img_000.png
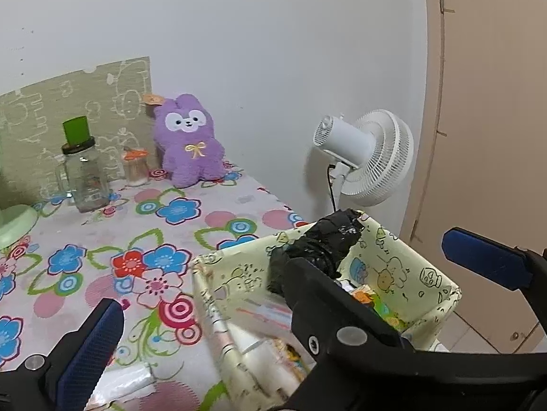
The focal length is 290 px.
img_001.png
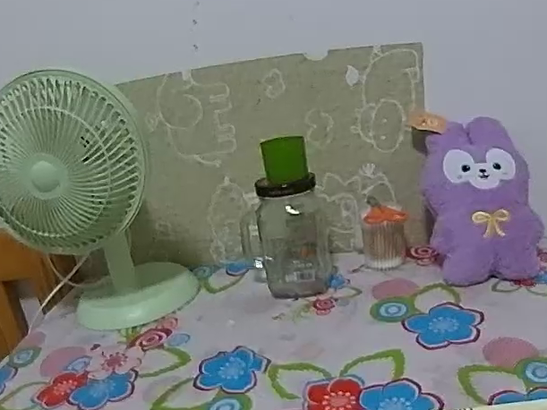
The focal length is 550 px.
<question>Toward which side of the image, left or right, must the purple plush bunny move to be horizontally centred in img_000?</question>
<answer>right</answer>
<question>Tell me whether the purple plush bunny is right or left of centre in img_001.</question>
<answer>right</answer>
